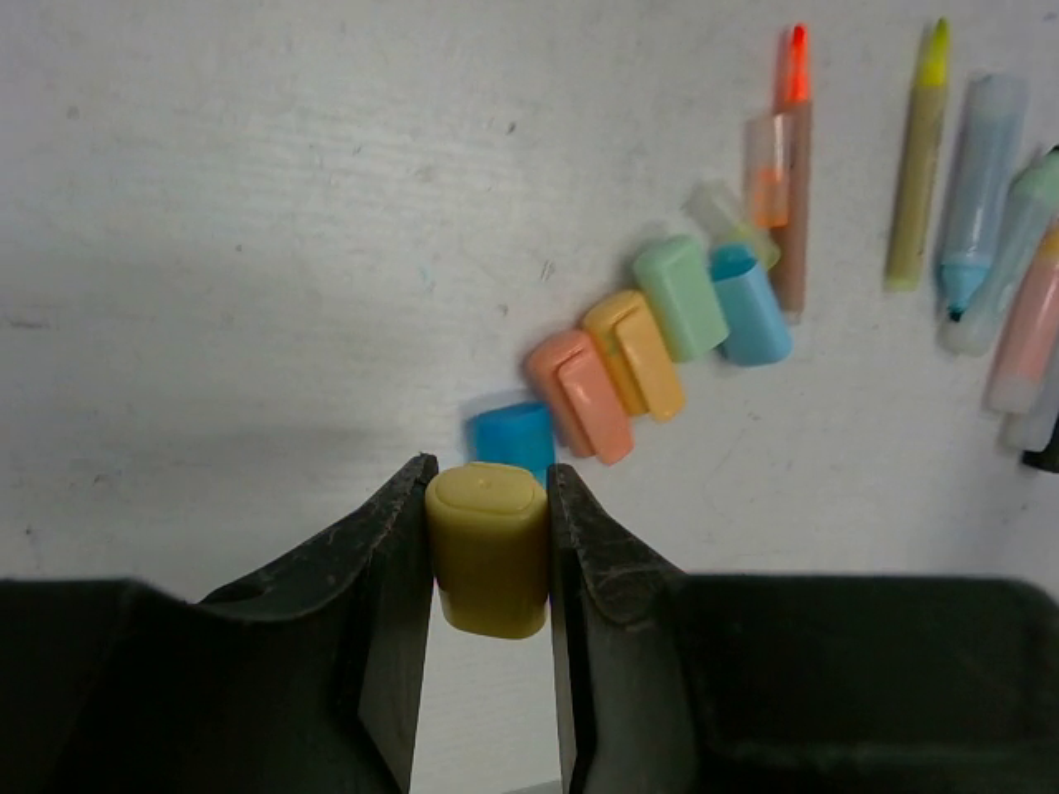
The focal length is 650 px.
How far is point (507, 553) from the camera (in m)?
0.118
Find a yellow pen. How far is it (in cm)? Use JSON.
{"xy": [932, 73], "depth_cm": 25.6}
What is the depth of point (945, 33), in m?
0.253
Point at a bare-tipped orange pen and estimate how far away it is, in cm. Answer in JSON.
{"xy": [796, 90], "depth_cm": 23.0}
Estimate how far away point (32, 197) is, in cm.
15.5
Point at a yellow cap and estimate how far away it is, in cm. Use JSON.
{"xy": [487, 508], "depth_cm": 11.6}
